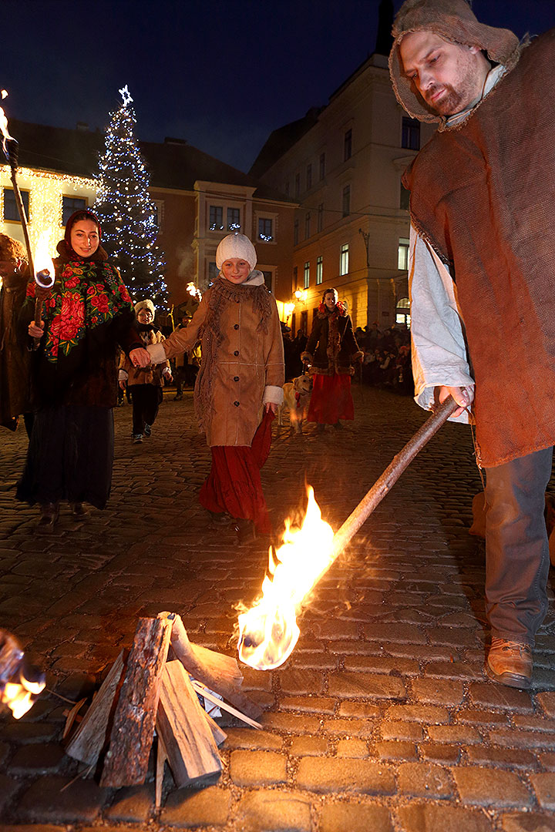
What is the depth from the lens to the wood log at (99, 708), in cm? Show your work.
Edge pixels: (127, 651), (72, 759)
Physical span across the line of sight ≈ 40.6 cm
Span in the image = √((127 - 72)² + (759 - 651)²) = 121 px
Focal length ≈ 620 px
Depth = focal length × physical span / span in the image = 620 × 40.6 / 121 = 208.0 cm
